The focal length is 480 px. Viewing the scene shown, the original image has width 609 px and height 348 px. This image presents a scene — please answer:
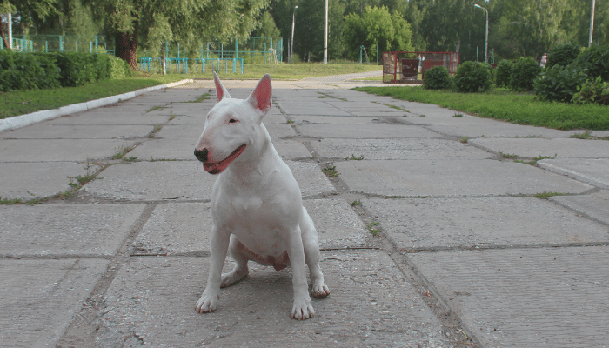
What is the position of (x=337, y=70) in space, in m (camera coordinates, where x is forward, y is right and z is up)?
(34.06, 2.33, 7.37)

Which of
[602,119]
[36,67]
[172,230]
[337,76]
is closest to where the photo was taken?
[172,230]

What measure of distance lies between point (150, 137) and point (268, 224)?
4354 millimetres

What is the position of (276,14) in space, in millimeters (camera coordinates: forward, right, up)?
(68625, -4075, 23007)

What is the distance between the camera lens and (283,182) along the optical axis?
169cm

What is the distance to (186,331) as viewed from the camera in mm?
1554

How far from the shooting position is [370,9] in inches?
2351

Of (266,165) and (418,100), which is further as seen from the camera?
(418,100)

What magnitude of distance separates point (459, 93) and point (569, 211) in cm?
1124

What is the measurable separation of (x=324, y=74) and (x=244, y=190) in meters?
31.3

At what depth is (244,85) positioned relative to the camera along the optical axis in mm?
18094

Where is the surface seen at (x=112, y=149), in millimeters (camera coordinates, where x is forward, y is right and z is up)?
(4855, -1956, 253)

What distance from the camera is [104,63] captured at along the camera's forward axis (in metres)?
15.5

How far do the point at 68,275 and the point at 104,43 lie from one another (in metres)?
38.4

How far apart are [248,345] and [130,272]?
0.76 metres

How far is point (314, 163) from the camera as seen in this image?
4.23m

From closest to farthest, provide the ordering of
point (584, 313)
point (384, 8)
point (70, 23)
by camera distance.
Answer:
point (584, 313)
point (70, 23)
point (384, 8)

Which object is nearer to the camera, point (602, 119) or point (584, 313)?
point (584, 313)

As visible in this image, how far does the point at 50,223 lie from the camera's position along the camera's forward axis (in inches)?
102

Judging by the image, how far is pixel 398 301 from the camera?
1751mm

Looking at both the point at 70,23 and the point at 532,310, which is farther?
the point at 70,23

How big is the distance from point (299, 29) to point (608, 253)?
67802 mm

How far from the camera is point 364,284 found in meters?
1.90
